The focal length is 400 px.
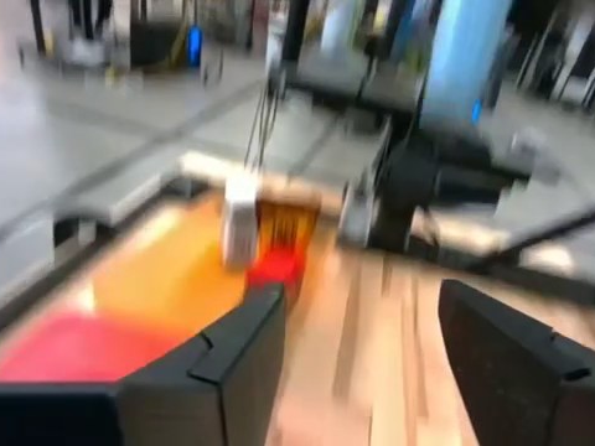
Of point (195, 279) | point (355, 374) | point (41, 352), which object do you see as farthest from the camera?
point (195, 279)

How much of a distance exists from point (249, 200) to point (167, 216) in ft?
0.605

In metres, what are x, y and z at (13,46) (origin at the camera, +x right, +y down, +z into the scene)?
(-2.934, -1.828, 4.364)

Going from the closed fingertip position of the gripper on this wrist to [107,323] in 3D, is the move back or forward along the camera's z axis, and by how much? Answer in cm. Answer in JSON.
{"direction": "forward", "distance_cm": 24.4}

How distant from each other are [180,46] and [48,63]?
129.5 centimetres

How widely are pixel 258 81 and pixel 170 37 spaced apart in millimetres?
1129

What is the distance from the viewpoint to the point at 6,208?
2.136m

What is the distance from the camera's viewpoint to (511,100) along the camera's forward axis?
5.905m

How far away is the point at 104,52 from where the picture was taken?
14.230ft

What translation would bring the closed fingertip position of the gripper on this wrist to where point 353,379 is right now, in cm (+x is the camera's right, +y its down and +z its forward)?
(4.1, 14.4, 30.7)

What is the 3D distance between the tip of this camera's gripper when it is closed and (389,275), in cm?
49.7

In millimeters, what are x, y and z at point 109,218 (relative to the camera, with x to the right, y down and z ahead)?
(-244, -5, 541)

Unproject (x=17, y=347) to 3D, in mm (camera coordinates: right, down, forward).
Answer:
(-222, 100, 334)

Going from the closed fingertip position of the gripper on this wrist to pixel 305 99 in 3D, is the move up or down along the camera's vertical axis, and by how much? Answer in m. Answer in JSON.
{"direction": "up", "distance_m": 0.345}

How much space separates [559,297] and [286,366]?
45.9 centimetres

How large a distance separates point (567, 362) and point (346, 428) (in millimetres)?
351

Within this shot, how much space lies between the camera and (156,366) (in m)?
0.064

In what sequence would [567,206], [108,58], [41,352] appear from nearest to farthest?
[41,352] < [567,206] < [108,58]

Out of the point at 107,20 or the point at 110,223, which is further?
the point at 107,20

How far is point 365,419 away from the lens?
0.377m

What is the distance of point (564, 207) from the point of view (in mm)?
3311

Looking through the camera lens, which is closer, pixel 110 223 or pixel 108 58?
pixel 110 223

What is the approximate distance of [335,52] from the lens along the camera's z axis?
4.271ft

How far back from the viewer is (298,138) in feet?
11.838

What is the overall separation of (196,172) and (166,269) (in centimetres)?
25.8

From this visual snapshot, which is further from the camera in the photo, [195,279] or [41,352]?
[195,279]

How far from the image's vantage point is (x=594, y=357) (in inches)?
2.39
